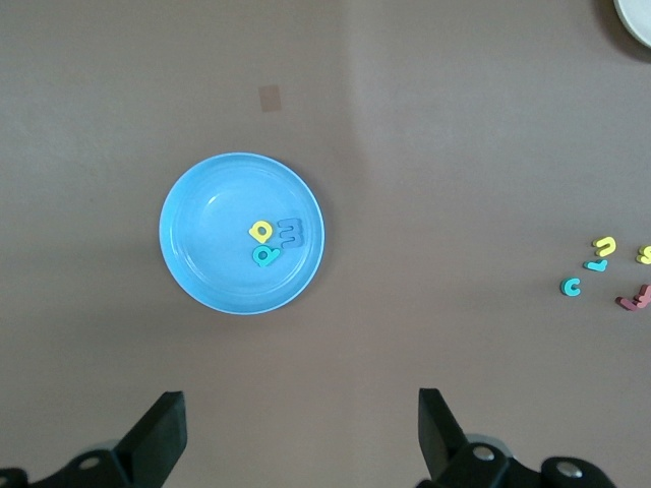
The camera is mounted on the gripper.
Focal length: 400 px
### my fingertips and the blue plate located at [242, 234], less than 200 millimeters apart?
no

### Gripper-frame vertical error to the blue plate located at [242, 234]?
51 millimeters up

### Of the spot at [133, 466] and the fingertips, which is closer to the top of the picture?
the fingertips

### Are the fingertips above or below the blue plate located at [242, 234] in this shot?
below

